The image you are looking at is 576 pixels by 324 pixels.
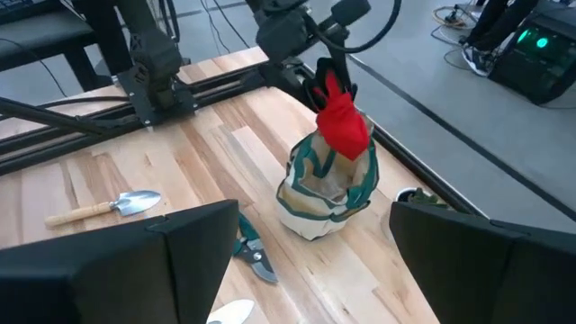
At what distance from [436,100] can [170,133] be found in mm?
2221

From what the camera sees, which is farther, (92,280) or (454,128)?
(454,128)

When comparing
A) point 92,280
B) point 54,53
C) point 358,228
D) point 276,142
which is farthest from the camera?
point 54,53

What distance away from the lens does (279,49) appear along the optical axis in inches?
12.74

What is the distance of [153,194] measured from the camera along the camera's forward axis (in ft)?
1.740

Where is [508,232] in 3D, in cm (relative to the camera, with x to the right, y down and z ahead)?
(5.0, 1.6, 6.6)

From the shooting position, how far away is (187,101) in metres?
0.659

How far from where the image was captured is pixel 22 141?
0.560 metres

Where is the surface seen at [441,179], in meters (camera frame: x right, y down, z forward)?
(0.312, 0.034, 0.590)

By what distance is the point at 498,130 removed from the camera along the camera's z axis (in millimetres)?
2123

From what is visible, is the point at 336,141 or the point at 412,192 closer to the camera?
the point at 336,141

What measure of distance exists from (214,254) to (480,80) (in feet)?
10.041

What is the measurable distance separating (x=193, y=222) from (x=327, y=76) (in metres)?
0.329

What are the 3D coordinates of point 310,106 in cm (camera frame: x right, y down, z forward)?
(3.1, -7.8, 40.2)

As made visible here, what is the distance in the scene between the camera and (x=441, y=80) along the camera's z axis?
247.0cm

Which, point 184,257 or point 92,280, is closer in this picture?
point 92,280

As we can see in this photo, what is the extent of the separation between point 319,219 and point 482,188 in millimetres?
1757

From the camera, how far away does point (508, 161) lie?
6.313 ft

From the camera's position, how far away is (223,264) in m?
0.098

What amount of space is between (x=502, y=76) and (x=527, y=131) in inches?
23.96

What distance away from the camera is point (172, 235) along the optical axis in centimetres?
6.4

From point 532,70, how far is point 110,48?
112.95 inches

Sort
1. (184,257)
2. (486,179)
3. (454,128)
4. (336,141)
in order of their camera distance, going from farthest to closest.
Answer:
(454,128) > (486,179) > (336,141) > (184,257)
